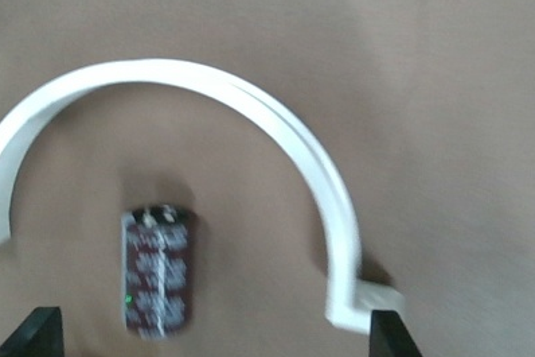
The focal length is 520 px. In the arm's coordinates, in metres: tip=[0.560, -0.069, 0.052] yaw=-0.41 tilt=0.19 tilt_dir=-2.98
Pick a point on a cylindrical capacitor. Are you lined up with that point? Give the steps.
Cylindrical capacitor: at (159, 229)
Going straight down, the gripper lands at: (246, 261)
Gap right in the image ≈ -0.029 m
Gap up in the image ≈ 0.021 m
Image right, in the arm's axes = (cos(yaw), sin(yaw)) = (cos(-0.41), sin(-0.41)) = (0.917, -0.399)
Image up, in the arm's axes = (-sin(yaw), cos(yaw)) = (0.399, 0.917)
Move = gap right × image right + gap up × image up = -0.029 × (0.917, -0.399) + 0.021 × (0.399, 0.917) = (-0.018, 0.031) m
Goal = tip + move = (0.560, -0.069) + (-0.018, 0.031) = (0.542, -0.038) m
Distance to move = √((-0.018)² + 0.031²) = 0.036 m
Lined up (within 0.02 m)? 0.036 ≥ 0.02, so no
